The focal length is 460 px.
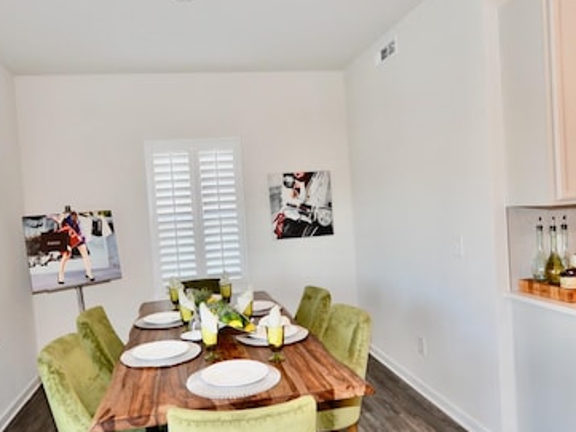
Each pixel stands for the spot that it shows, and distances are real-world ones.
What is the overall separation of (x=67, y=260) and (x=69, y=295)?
0.75 m

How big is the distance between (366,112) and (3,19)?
293 centimetres

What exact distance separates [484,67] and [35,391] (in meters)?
4.27

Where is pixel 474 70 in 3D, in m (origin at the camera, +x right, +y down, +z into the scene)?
(1.08, -0.85, 2.77)

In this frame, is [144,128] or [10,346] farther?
[144,128]

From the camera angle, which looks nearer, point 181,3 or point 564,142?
point 564,142

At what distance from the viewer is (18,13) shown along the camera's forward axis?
2.84 m

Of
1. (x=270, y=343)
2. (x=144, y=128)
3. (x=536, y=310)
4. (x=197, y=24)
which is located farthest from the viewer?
(x=144, y=128)

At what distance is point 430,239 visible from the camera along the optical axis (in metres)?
3.40

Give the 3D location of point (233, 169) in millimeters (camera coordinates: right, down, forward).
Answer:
(-542, -450, 4465)

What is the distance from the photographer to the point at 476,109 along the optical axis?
2790mm

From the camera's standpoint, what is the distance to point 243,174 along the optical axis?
4.51 m

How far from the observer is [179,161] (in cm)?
434

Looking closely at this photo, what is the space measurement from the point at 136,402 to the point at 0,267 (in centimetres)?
243

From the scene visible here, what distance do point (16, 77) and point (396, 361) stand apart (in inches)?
167

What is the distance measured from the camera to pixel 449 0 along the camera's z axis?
2963mm

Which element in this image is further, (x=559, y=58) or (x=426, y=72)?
(x=426, y=72)

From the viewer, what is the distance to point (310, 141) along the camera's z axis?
4663mm

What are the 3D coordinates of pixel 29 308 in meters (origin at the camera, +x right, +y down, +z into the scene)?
(-2.35, 0.84, 4.01)

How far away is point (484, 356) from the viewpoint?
9.39 feet

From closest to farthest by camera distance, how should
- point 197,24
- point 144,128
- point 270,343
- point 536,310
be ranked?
point 270,343 → point 536,310 → point 197,24 → point 144,128

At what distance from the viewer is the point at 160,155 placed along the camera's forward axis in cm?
431

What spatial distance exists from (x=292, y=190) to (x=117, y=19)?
2235mm
